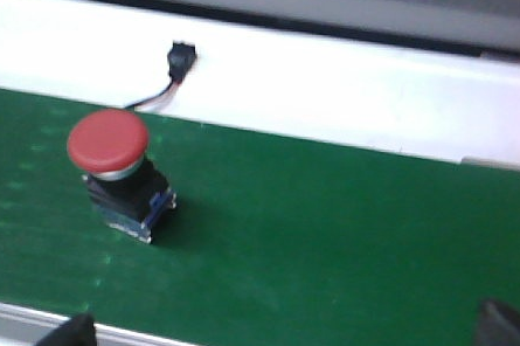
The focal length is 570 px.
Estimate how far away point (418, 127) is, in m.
0.46
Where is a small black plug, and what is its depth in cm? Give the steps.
Pixel: (181, 56)
Edge pixels: (170, 79), (188, 44)
Size in pixels = √((188 − 170)² + (79 − 44)²) = 39 px
Physical size ≈ 3.5 cm
Depth = focal length × physical size ÷ size in pixels = 570 × 3.5 ÷ 39 = 51.2 cm
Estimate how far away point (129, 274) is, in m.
0.32
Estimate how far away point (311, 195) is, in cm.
34.4
